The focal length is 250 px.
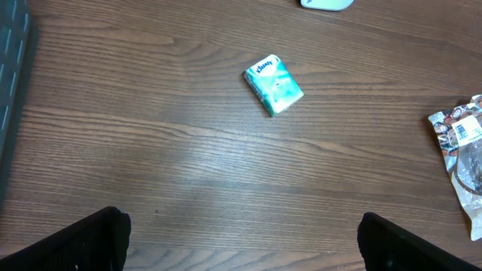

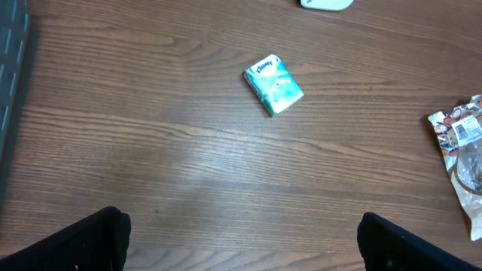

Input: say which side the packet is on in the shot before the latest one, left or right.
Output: right
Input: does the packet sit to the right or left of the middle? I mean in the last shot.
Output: right
